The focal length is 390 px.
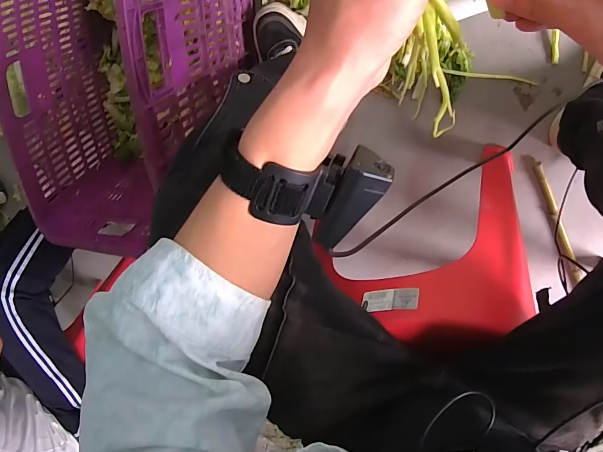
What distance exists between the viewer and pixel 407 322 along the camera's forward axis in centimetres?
45.2

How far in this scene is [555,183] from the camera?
0.70m

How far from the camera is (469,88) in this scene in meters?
0.66

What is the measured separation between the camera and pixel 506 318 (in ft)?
1.44

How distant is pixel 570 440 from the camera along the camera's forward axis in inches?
12.09

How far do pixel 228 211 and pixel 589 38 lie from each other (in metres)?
0.23

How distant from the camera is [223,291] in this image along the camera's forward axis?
0.25m

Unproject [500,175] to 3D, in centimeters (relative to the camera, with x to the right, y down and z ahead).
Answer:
(36.1, -9.5, 65.2)

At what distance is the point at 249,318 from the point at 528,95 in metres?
0.67

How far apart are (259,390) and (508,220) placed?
1.574 ft

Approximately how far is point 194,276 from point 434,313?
31.6 centimetres

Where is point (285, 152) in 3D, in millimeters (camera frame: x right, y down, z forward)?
(-10, -40, 216)

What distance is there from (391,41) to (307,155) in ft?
0.26

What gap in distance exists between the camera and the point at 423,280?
49.0 centimetres

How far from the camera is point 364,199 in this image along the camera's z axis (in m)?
0.25

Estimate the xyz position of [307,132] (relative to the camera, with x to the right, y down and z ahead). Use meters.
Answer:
(0.002, -0.051, 0.211)

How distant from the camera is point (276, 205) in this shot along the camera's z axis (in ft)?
0.76
